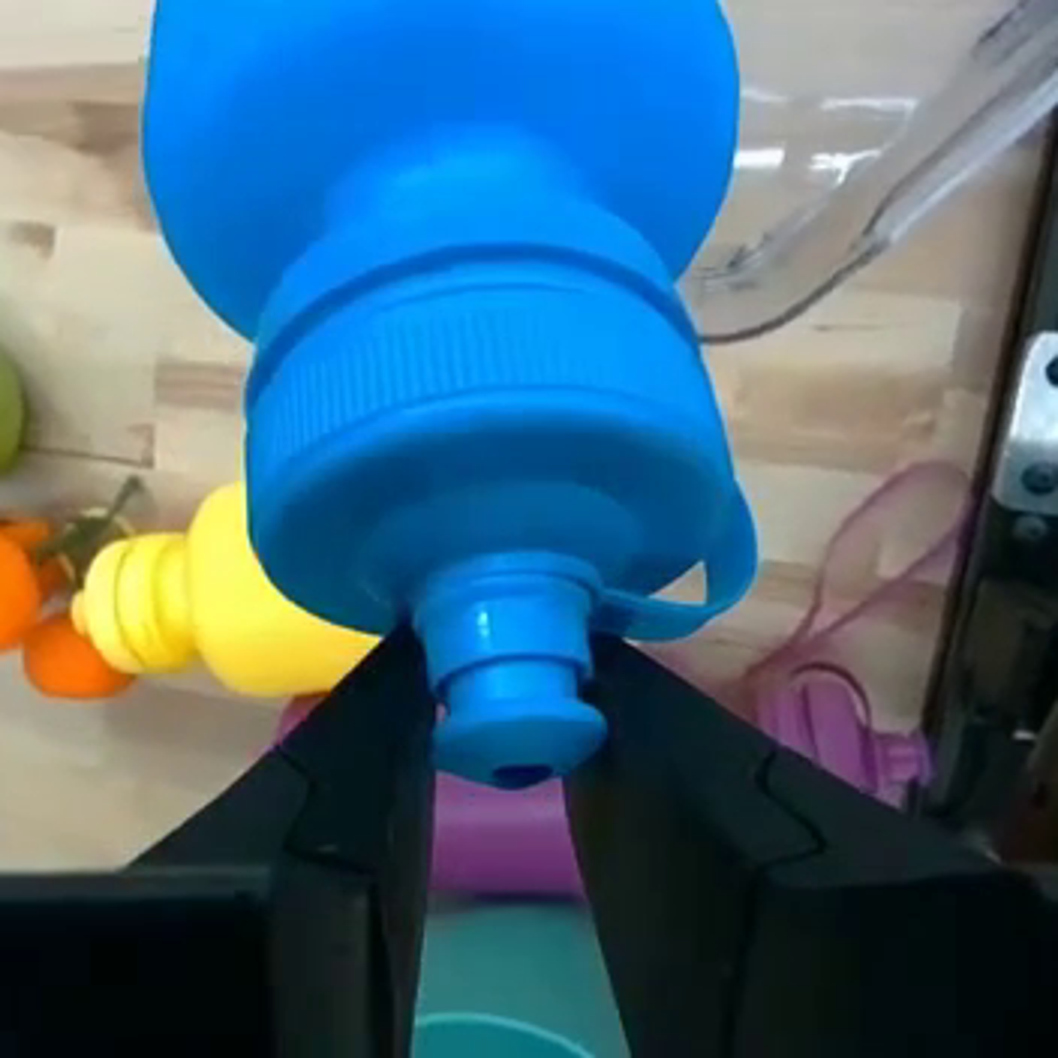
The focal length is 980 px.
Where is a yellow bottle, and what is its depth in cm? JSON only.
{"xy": [175, 602], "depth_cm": 31.8}
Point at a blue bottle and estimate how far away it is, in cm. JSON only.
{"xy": [437, 142], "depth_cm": 10.9}
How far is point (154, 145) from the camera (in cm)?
11.8
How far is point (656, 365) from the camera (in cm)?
9.3
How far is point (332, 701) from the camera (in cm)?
8.3
